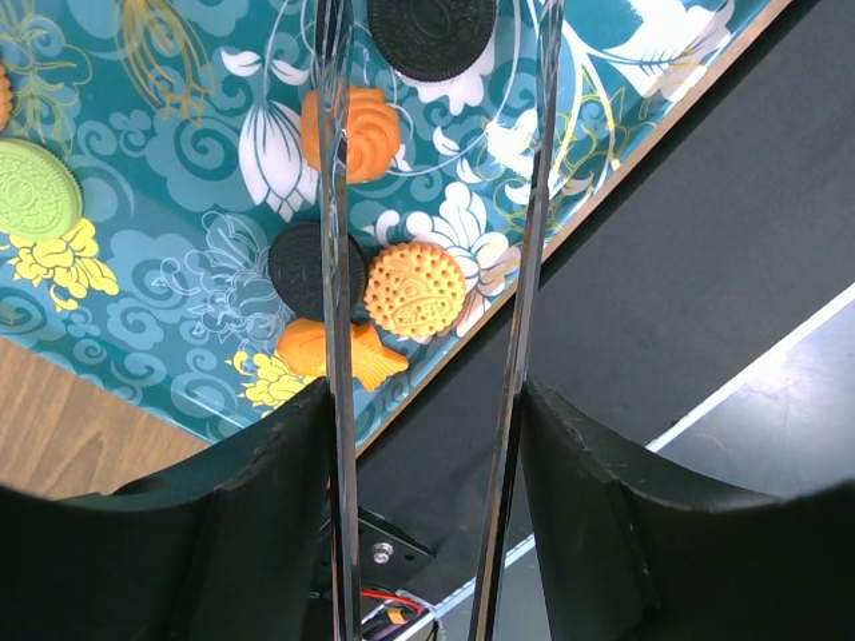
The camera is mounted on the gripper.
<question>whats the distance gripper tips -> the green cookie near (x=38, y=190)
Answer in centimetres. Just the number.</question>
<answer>19.9</answer>
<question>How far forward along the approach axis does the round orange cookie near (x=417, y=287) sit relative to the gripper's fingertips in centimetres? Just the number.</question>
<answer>8.6</answer>
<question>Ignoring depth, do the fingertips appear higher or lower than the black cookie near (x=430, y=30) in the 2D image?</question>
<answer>lower</answer>
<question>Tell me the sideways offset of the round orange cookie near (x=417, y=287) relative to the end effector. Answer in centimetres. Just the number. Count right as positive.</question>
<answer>-0.5</answer>
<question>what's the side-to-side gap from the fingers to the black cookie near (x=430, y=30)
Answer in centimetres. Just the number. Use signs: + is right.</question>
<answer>+0.2</answer>
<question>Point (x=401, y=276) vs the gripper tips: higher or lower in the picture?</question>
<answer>higher</answer>
